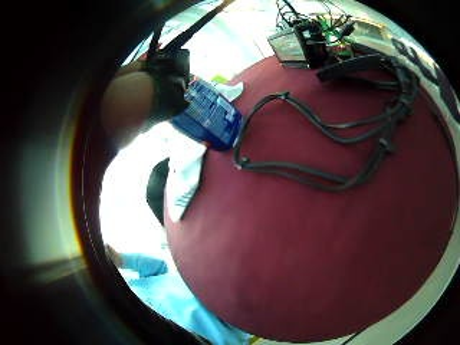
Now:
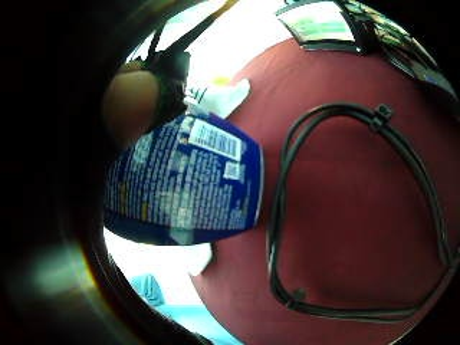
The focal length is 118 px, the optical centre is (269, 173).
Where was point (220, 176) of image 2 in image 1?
[224, 114]
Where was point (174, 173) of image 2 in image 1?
[211, 104]
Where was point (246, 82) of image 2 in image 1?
[241, 85]
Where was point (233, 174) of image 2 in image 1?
[228, 118]
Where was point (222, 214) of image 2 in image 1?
[220, 131]
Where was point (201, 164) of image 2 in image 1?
[219, 107]
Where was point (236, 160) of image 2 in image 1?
[231, 114]
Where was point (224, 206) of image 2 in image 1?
[222, 128]
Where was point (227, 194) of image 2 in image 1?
[225, 124]
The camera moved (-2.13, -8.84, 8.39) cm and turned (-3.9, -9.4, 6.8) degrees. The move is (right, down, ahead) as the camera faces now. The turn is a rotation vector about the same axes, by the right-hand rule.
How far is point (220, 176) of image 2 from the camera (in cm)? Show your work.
In image 1: (224, 114)
Lens distortion: too large to triangulate
Depth by eye ≈ 6.3 cm
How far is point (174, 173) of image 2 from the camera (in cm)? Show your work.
In image 1: (211, 104)
Lens distortion: too large to triangulate
Depth by eye ≈ 4.3 cm
